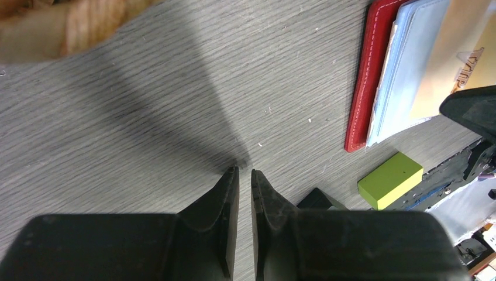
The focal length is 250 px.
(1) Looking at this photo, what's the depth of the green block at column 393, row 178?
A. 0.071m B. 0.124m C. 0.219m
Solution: C
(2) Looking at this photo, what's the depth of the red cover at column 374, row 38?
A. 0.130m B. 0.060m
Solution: A
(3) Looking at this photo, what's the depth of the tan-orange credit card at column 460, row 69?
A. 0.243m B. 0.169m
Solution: B
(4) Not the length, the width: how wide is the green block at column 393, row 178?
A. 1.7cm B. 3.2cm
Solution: B
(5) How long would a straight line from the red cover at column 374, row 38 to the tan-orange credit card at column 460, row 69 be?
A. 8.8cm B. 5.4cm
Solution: A
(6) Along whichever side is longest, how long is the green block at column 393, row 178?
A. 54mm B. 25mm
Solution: A
